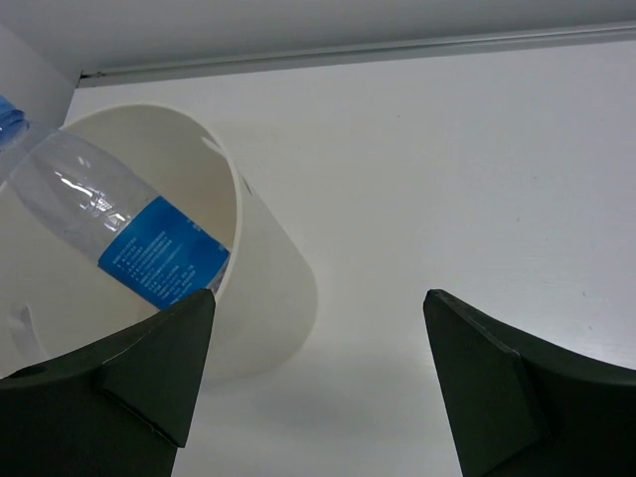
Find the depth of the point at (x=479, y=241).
Roughly 16.6 inches.
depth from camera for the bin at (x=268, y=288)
The depth is 10.8 inches.
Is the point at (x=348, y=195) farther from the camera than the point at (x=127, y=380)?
yes
